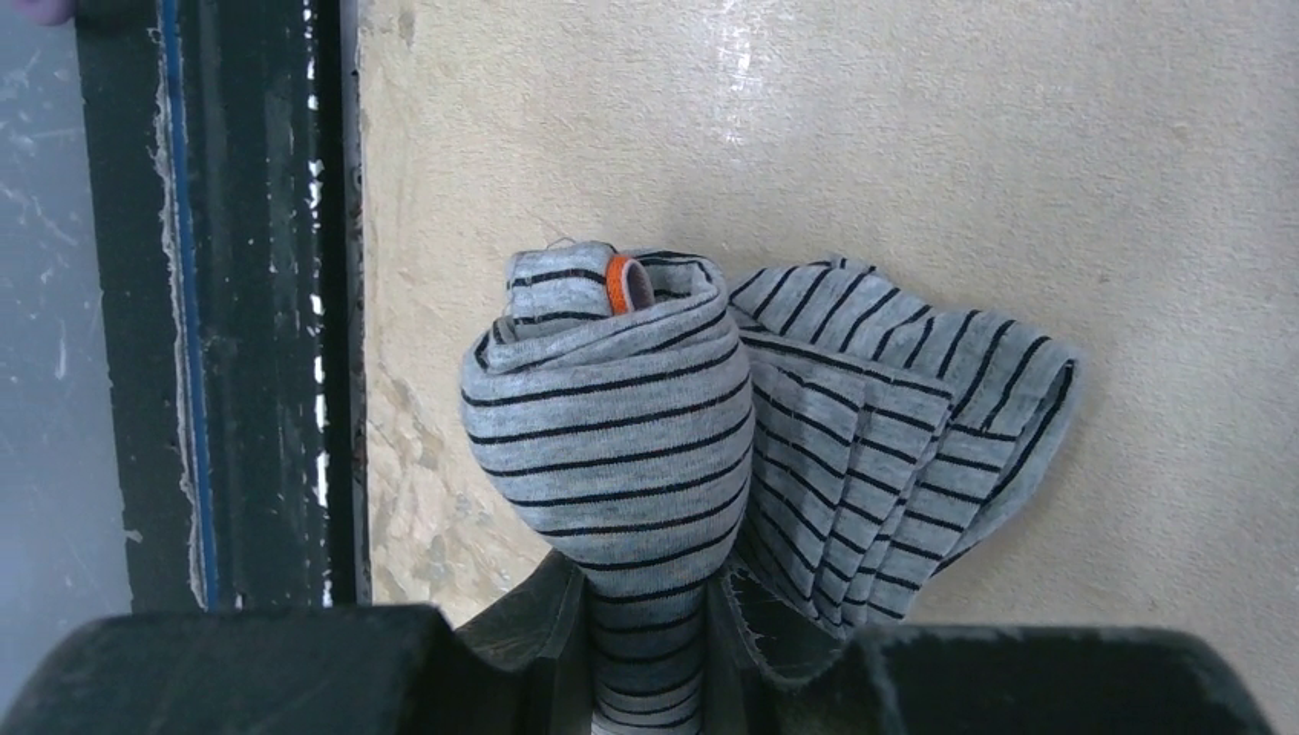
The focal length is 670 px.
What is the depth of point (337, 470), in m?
0.215
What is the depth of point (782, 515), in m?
0.130
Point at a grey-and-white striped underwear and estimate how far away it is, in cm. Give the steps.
Position in the image: (804, 417)
Opposite edges: (493, 480), (1011, 513)
Span in pixels = √((1011 − 493)² + (513 − 480)²) = 519 px
Actual span ≈ 9.1 cm
Depth = focal length × actual span / span in pixels = 670 × 9.1 / 519 = 11.7 cm
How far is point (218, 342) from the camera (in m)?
0.224
